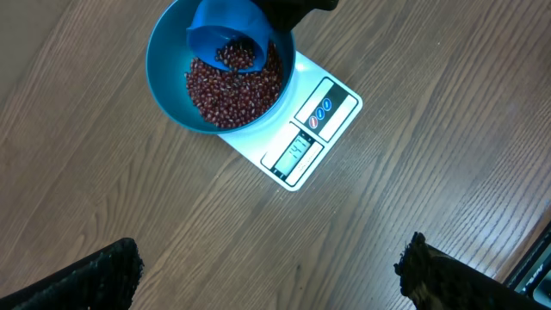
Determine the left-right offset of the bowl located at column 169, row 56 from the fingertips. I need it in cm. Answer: 13.0 cm to the left
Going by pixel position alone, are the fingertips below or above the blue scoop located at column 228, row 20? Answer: below
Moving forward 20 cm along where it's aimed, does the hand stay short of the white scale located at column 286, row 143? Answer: yes
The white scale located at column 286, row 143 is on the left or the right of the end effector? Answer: right
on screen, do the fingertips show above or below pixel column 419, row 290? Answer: above
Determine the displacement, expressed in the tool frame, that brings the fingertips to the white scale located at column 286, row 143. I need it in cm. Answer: 1.2 cm to the right, 7.4 cm down and 26.3 cm forward
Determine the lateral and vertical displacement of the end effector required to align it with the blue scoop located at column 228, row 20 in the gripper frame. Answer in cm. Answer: 4.6 cm to the left and 7.1 cm up
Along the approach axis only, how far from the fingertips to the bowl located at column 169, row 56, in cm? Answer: about 28.3 cm
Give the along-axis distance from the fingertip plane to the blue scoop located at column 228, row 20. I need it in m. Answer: about 0.223 m
